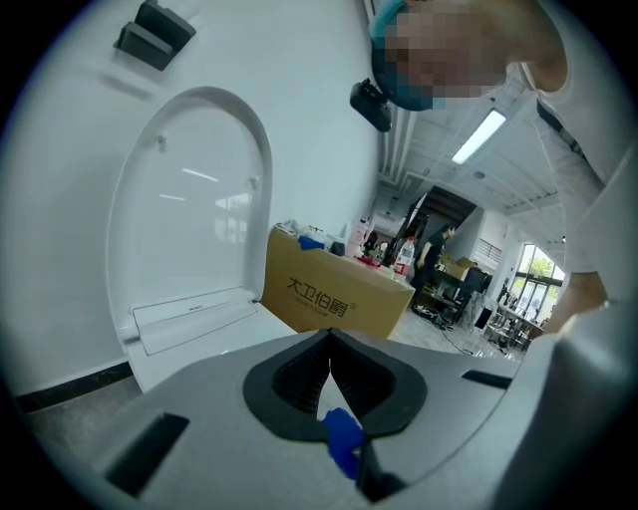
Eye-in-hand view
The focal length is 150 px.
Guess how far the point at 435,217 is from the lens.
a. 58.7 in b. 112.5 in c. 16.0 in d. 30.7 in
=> b
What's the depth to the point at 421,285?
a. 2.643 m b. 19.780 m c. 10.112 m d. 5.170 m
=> a
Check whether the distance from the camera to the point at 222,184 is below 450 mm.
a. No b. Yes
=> b
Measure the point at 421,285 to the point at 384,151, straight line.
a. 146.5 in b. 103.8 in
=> b
